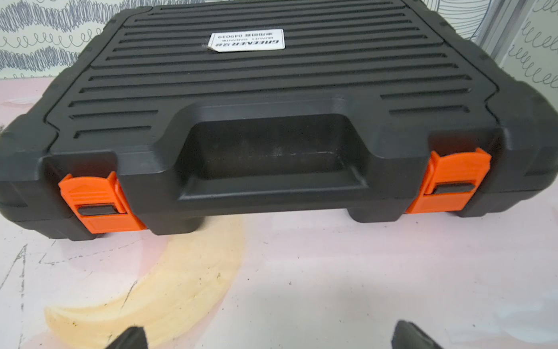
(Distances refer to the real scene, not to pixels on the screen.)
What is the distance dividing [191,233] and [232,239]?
3.3cm

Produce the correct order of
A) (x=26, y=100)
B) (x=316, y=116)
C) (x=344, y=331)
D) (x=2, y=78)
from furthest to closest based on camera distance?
(x=2, y=78) → (x=26, y=100) → (x=316, y=116) → (x=344, y=331)

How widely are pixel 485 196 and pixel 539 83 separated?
276 mm

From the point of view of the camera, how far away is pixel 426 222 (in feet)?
0.691

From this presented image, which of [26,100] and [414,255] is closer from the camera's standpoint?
[414,255]

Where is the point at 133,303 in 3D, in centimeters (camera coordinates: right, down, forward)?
(-9.8, 8.1, 17.2)

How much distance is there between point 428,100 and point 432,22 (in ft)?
0.434

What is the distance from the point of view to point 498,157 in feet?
0.538

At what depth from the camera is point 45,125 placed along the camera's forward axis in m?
0.169

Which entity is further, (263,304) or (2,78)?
(2,78)

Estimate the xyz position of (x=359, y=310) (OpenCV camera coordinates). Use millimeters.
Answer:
(51, 80, 168)

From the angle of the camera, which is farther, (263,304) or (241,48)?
(241,48)

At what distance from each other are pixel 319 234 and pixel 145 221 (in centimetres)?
12.6

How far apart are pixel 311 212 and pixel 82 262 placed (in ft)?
0.587

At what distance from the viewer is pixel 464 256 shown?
7.55 inches

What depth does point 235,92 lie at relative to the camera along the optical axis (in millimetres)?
195

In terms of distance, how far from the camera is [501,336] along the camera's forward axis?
15.8 cm

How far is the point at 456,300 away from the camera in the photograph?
173 mm

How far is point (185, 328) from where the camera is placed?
16.2cm

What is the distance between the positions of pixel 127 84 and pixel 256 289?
0.564 feet

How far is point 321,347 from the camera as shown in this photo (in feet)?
0.508

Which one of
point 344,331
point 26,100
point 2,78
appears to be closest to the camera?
point 344,331

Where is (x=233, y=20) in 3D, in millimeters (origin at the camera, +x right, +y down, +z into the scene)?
(-49, -152, 290)
